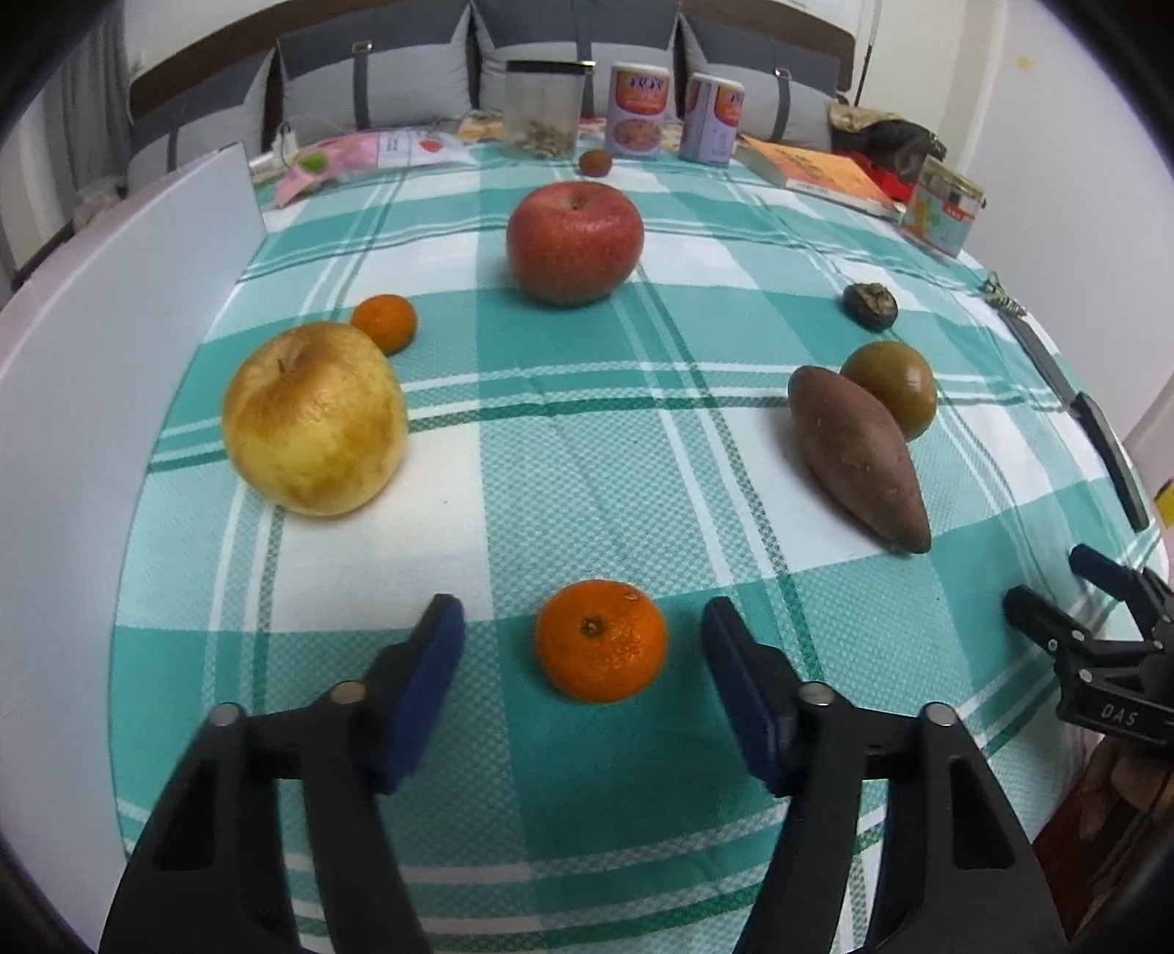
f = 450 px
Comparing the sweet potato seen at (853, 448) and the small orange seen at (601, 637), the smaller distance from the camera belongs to the small orange.
